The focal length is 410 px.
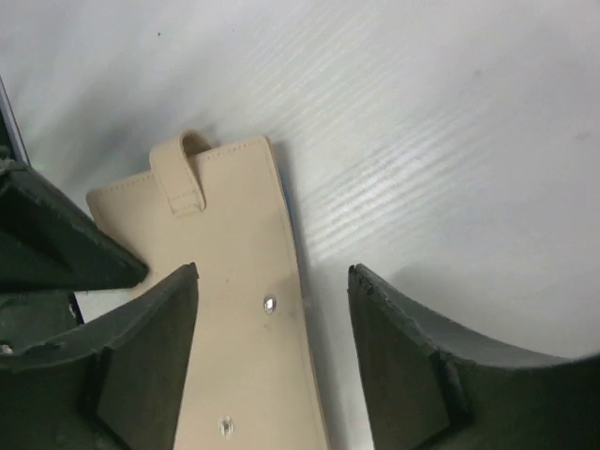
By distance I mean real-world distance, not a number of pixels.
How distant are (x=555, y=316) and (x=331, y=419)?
0.101 meters

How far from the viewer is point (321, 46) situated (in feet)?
0.622

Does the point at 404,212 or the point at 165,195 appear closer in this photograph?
the point at 404,212

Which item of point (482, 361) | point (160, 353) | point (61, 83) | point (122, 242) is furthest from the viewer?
point (61, 83)

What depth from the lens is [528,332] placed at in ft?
0.496

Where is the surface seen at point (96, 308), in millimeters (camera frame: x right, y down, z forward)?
(-134, 55, 258)

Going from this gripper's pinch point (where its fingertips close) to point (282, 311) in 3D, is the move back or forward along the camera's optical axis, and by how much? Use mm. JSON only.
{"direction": "forward", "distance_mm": 42}

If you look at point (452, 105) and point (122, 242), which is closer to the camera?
point (452, 105)

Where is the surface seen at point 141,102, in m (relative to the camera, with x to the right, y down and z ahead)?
(-0.097, -0.075, 0.243)

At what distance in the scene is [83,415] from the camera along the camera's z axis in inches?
2.32

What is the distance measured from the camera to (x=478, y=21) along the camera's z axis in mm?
160

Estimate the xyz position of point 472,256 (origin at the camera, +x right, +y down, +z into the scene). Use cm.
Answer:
(6.6, 1.2, 16.0)

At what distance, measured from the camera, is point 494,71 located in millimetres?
158

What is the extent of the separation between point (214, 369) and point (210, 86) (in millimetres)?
150

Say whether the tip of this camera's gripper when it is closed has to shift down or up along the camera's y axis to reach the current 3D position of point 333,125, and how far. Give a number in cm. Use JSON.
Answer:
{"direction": "up", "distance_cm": 6.3}

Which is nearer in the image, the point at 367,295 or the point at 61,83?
the point at 367,295

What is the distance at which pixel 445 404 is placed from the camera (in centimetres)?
6.4

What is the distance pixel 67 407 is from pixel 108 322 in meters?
0.036

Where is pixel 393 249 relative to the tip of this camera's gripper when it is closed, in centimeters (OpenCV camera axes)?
(4.9, -0.7, 2.4)

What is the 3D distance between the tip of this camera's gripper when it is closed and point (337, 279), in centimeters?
4.5

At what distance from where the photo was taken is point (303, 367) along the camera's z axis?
0.186 metres

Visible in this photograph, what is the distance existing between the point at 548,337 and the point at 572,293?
0.058 feet

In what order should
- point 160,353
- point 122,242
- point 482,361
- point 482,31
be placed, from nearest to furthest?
point 482,361 → point 160,353 → point 482,31 → point 122,242

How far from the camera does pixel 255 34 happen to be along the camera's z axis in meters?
0.206

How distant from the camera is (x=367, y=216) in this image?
178 millimetres

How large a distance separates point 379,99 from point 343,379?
12.4cm

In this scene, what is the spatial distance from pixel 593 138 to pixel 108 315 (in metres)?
0.163
